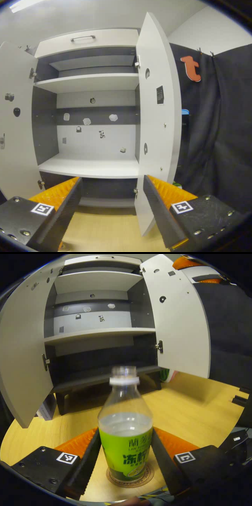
1. Find the distance between the spot at [203, 110] and the camera. (in centimetres) No need to be exact.
88 centimeters
2. Is the camera closer to the cabinet at pixel [92, 121] than to the spot at [16, 141]?
no
3. How far back from the lens is the spot at [195, 124]? (in centimetres) No need to be exact.
89 centimeters
